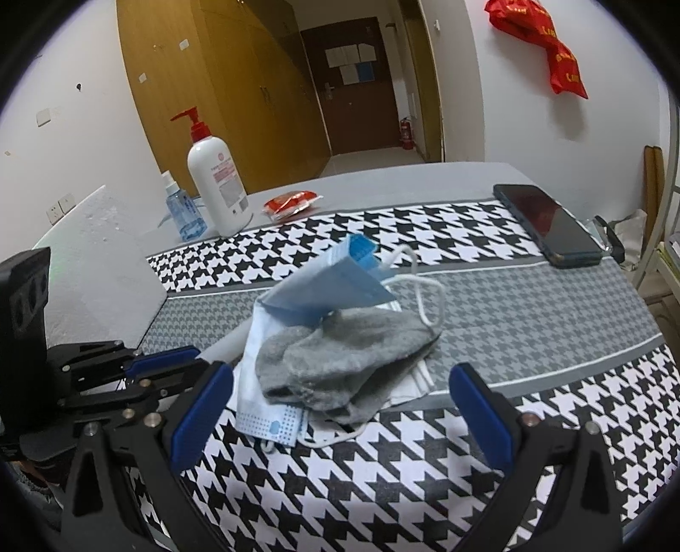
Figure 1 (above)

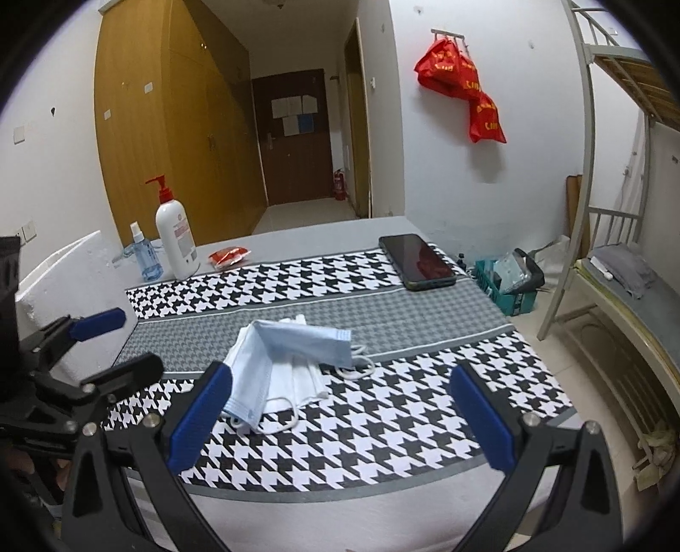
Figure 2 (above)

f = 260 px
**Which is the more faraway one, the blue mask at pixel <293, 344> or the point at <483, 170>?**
point at <483, 170>

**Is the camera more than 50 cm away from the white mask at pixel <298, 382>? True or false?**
false

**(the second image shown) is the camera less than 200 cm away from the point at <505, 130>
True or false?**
true

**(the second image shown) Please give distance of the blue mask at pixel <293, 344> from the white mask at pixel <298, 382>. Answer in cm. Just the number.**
4

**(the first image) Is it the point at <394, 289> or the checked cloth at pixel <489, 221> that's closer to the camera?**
point at <394, 289>

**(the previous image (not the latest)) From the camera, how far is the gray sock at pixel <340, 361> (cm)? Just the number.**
11

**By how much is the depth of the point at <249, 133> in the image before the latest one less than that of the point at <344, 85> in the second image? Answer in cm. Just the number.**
94

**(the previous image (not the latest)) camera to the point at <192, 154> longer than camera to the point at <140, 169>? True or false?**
false

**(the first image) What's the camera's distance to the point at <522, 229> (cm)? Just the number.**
22

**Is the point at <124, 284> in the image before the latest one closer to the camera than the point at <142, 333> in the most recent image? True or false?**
true

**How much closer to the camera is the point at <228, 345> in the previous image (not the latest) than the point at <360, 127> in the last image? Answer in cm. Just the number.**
217

